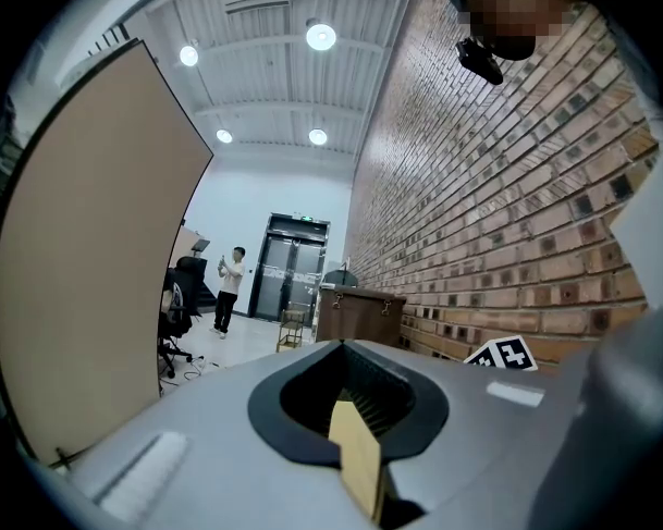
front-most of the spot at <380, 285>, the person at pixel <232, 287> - The spot at <380, 285>
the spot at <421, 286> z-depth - 0.8 m
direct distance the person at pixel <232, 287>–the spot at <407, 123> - 3.2 m
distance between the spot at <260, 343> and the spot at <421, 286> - 2.6 m
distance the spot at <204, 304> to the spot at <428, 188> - 4.4 m
